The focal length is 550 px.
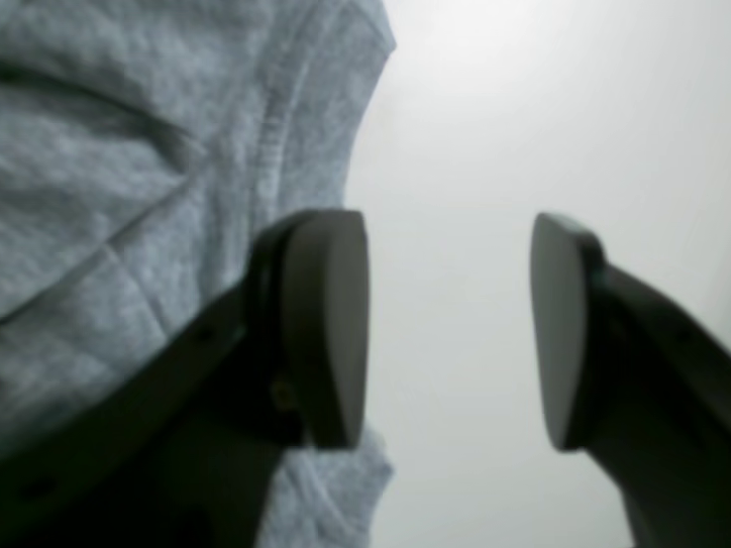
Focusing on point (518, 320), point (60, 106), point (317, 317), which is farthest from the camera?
point (518, 320)

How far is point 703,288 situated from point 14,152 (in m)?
0.25

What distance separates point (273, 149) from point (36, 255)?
0.207 feet

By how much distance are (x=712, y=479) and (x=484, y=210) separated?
0.14 meters

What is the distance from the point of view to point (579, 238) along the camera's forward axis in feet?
0.28

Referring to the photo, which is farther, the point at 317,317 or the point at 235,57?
the point at 235,57

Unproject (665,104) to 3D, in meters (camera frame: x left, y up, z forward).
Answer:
(-0.127, 0.072, 0.220)

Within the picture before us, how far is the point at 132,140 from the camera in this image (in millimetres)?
147

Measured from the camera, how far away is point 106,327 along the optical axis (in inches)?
5.81

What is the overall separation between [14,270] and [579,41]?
0.19 meters

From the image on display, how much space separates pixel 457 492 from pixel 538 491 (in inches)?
1.50

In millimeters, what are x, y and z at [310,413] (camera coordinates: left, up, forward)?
(8, -23, 91)

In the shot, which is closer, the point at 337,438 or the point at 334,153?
the point at 337,438

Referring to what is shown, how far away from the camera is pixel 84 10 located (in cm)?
14.2

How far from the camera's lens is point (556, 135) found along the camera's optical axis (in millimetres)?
203

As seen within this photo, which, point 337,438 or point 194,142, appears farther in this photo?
point 194,142

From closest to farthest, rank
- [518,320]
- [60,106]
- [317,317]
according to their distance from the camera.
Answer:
[317,317] → [60,106] → [518,320]

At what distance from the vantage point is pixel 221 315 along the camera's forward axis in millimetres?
90

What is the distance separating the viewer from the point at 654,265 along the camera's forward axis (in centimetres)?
22.4

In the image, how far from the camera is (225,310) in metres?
0.09

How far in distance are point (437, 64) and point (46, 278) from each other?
0.420 feet

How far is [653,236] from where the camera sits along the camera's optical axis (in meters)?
0.22

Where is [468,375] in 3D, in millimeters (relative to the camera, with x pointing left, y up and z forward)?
(-38, -37, 196)
